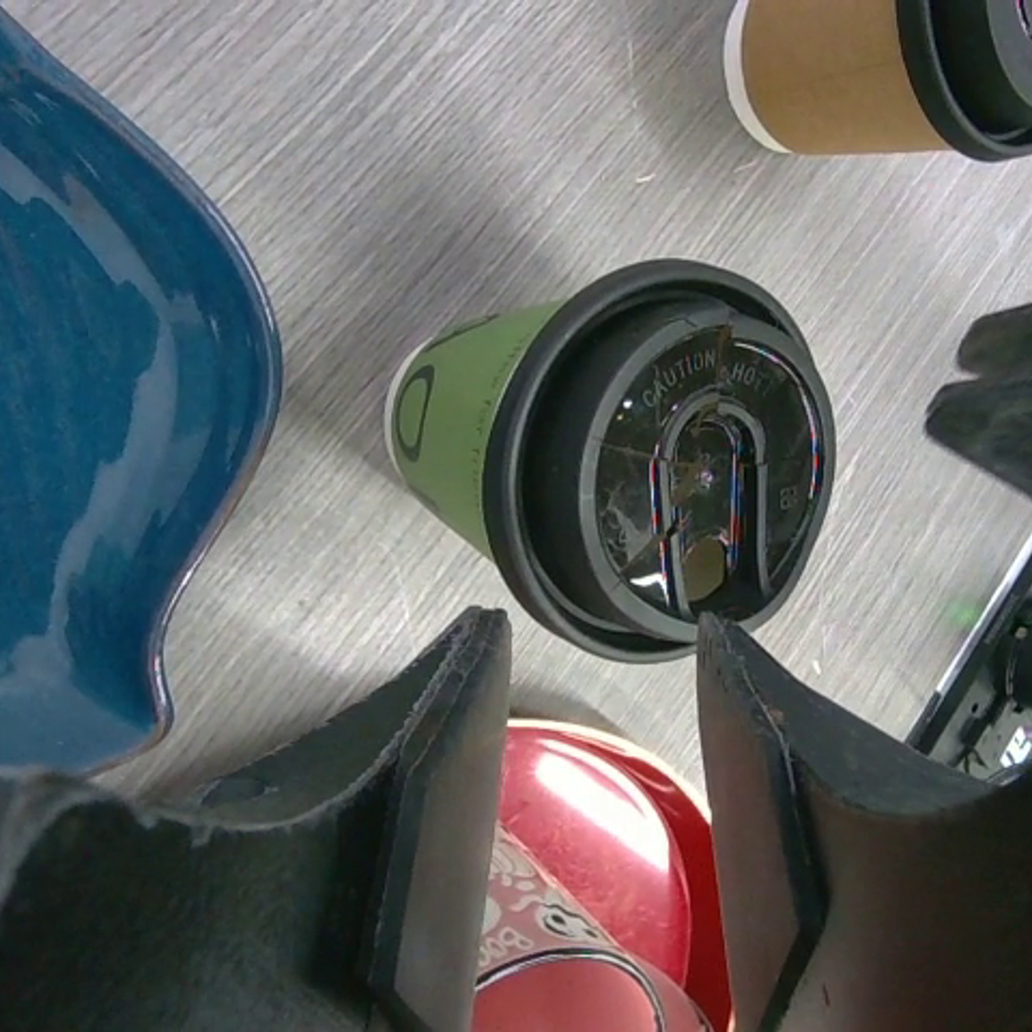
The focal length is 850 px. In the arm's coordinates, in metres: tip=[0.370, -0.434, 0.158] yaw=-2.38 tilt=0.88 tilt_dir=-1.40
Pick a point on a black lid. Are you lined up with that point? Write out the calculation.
Black lid: at (1000, 69)
Going straight down, the gripper lands at: (531, 592)
Error right in the image ≈ 0.147 m
Error up in the image ≈ 0.125 m
Image right, in the arm's axes = (cos(yaw), sin(yaw)) = (cos(-2.38), sin(-2.38)) = (-0.724, -0.690)
Image up, in the arm's axes = (-sin(yaw), cos(yaw)) = (0.690, -0.724)
Move = error right × image right + error up × image up = 0.147 × (-0.724, -0.690) + 0.125 × (0.690, -0.724) = (-0.020, -0.192) m
Target = tip + move = (0.370, -0.434) + (-0.020, -0.192) = (0.350, -0.626) m
Length of the move = √((-0.020)² + (-0.192)²) = 0.193 m
Lined up (within 0.02 m)? 0.193 ≥ 0.02, so no
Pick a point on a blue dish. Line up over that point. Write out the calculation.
Blue dish: at (108, 360)
Going straight down, the gripper lands at: (531, 592)
Error right in the image ≈ -0.063 m
Error up in the image ≈ 0.047 m
Image right, in the arm's axes = (cos(yaw), sin(yaw)) = (cos(-2.38), sin(-2.38)) = (-0.724, -0.690)
Image up, in the arm's axes = (-sin(yaw), cos(yaw)) = (0.690, -0.724)
Move = error right × image right + error up × image up = -0.063 × (-0.724, -0.690) + 0.047 × (0.690, -0.724) = (0.078, 0.009) m
Target = tip + move = (0.370, -0.434) + (0.078, 0.009) = (0.448, -0.425) m
Length of the move = √(0.078² + 0.009²) = 0.079 m
Lined up before the move (within 0.02 m)? 0.079 ≥ 0.02, so no
